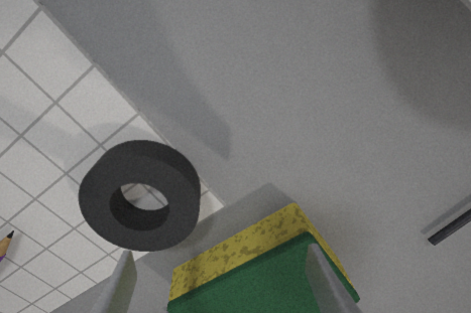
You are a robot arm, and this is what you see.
**how far left or right do the fingers have to go to be in line with the sponge
Use cm. Reply in plain English.**
2.0 cm to the right, approximately.

**Would the hand remain short of the roll of tape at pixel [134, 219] following a 2 cm forward move along its axis? Answer yes or no.**
yes

**Which is closer to the gripper's jaws: the spot at pixel [358, 37], or the spot at pixel [127, 157]? Reply in plain English.**
The spot at pixel [127, 157] is the nearer one.

**Relative to my fingertips, how far to the side is the roll of tape (cm)? Reply in plain English.**
Approximately 4.9 cm to the left.

